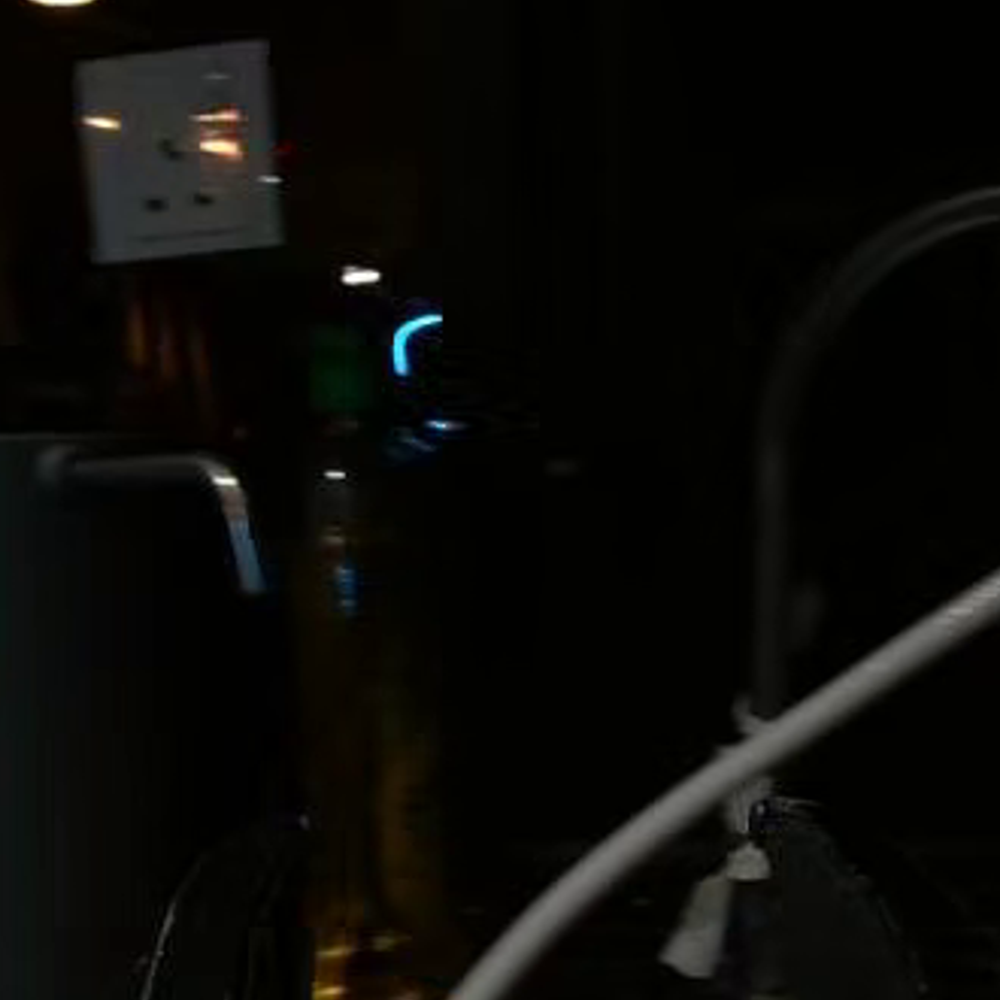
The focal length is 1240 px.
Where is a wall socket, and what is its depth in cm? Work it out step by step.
Location: (177, 122)
Edges: (168, 53), (190, 251)
Size in the image = sqrt((190 - 168)^2 + (251 - 53)^2) = 199 px
Actual size: about 7.9 cm
Depth = focal length * actual size / size in the image = 1240 * 7.9 / 199 = 49.2 cm
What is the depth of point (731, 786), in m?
0.361
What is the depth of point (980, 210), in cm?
38.4
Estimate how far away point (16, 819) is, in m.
0.431
